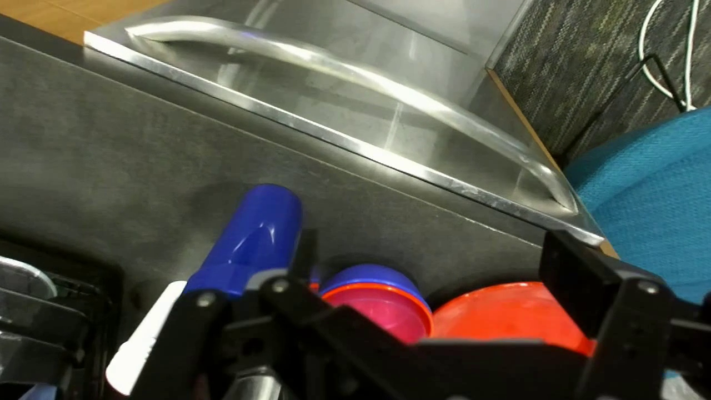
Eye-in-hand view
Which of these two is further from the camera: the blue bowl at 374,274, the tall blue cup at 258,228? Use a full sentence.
Of the blue bowl at 374,274 and the tall blue cup at 258,228, the one farther from the camera is the blue bowl.
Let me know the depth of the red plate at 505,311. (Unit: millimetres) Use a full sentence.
The red plate at 505,311 has a depth from the camera of 453 mm.
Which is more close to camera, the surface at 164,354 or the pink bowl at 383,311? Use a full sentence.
In this photo, of the surface at 164,354 and the pink bowl at 383,311, the one closer to the camera is the surface at 164,354.
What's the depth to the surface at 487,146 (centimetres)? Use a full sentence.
In this image, the depth of the surface at 487,146 is roughly 44.1 cm.
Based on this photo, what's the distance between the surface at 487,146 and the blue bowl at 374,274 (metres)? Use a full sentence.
The surface at 487,146 and the blue bowl at 374,274 are 0.185 m apart.
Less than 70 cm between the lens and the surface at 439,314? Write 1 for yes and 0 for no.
1
